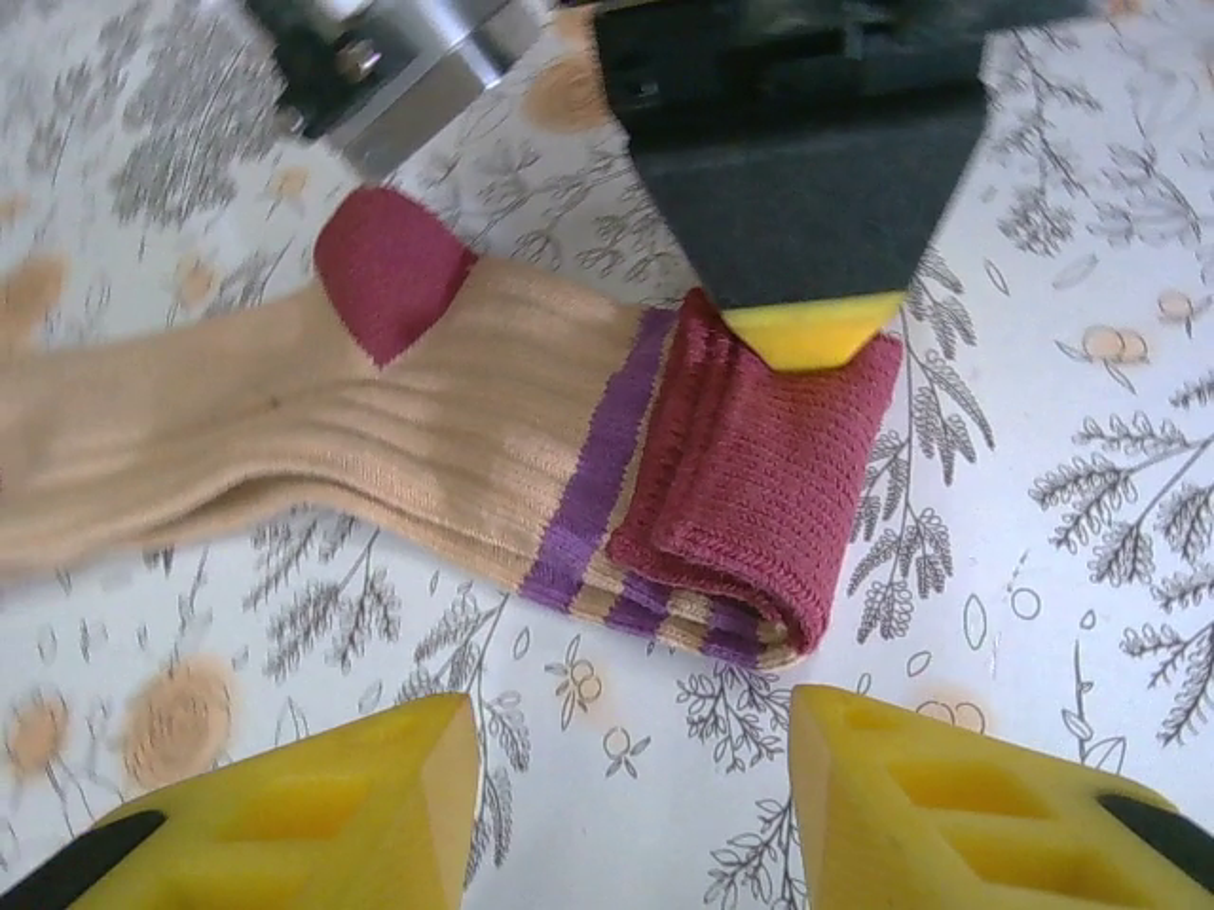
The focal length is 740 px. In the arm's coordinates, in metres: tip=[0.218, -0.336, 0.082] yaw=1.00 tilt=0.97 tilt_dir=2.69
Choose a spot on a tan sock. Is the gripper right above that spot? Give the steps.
Tan sock: pixel (342, 436)
Where the gripper would land: (684, 776)
Error right in the picture ~ -0.077 m
Error up in the picture ~ 0.075 m
Picture right, in the arm's axes = (cos(yaw), sin(yaw)) = (cos(1.00), sin(1.00)) = (0.540, 0.841)
Picture up, in the arm's axes = (-sin(yaw), cos(yaw)) = (-0.841, 0.540)
Move = error right * picture right + error up * picture up = -0.077 * (0.540, 0.841) + 0.075 * (-0.841, 0.540) = (-0.105, -0.024) m
Target = tip + move = (0.218, -0.336) + (-0.105, -0.024) = (0.113, -0.360) m
Distance to move = sqrt((-0.105)**2 + (-0.024)**2) = 0.108 m
Lined up (within 0.02 m)? 0.108 >= 0.02, so no
